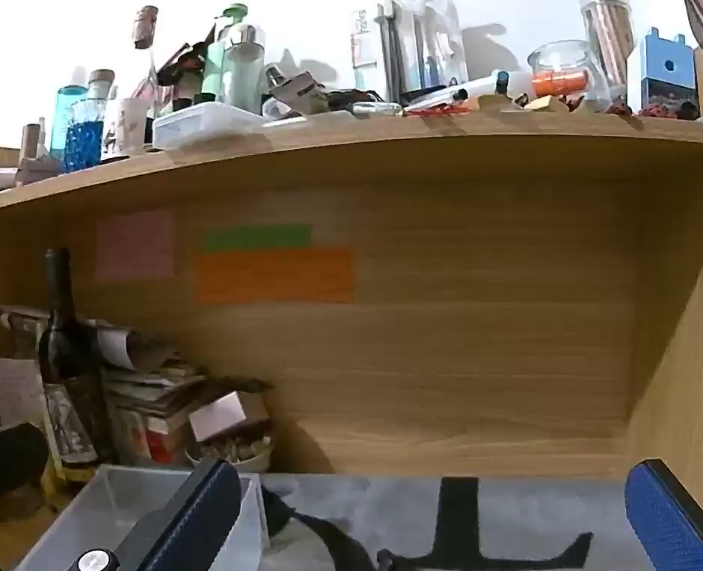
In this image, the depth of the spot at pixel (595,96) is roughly twenty-eight centimetres.
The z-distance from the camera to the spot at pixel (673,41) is twenty-seven centimetres.
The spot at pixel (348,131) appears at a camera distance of twenty-eight centimetres.
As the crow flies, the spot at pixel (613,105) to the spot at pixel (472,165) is fourteen centimetres.
